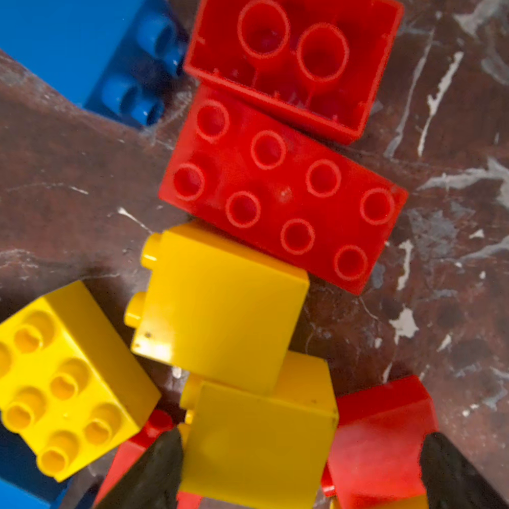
> With the origin at the blue lego located at column 59, row 21 and x increasing to the right in the image, is the yellow lego located at column 260, row 451's x coordinate negative or positive?
positive
> Viewing this photo upside down, on which side of the blue lego located at column 59, row 21 does the yellow lego located at column 260, row 451 appear: right or left?
left
